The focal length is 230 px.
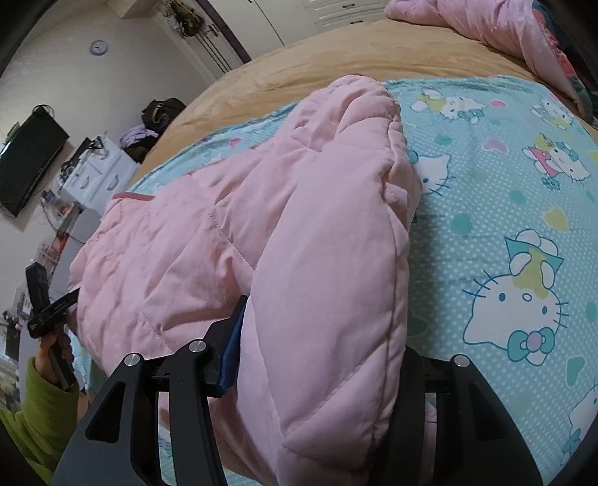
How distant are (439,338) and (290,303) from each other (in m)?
0.118

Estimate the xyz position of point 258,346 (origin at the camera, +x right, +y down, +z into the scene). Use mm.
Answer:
(-13, 32, 68)

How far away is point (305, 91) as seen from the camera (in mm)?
395

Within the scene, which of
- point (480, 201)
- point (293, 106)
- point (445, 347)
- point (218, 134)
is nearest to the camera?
point (445, 347)

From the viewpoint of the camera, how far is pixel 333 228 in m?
0.069

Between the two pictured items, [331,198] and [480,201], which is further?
[480,201]

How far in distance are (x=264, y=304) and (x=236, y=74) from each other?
1.421 meters

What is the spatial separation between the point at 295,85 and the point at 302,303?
55.1 centimetres

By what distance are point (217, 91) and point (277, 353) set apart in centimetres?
127.9

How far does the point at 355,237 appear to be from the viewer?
2.58 inches

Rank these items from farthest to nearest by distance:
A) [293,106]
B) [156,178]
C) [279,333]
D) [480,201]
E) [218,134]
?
[156,178]
[218,134]
[293,106]
[480,201]
[279,333]

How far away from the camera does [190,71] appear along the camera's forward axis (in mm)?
2139

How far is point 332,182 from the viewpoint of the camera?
0.262ft

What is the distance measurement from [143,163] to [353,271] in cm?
106.6

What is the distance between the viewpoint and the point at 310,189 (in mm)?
84

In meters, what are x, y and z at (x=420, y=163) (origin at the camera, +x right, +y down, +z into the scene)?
(0.123, -0.082, 0.196)

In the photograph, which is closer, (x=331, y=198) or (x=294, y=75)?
(x=331, y=198)

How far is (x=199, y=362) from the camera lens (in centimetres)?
6.6

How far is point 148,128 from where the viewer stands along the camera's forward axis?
1620 millimetres

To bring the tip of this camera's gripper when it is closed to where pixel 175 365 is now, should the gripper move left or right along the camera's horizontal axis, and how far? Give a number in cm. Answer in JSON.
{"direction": "left", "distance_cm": 4.2}

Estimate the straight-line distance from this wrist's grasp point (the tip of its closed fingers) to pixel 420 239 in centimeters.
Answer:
10.9

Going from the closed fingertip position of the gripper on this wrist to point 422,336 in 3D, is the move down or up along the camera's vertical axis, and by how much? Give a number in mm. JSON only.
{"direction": "down", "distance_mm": 23}

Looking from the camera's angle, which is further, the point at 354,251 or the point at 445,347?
the point at 445,347

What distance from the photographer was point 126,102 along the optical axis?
1431 mm

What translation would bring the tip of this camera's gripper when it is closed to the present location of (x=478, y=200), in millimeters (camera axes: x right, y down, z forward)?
(153, -75, 18)

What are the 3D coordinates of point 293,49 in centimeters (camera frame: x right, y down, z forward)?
(-2.3, -100.0, 85.1)

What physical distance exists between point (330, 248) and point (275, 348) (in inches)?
1.32
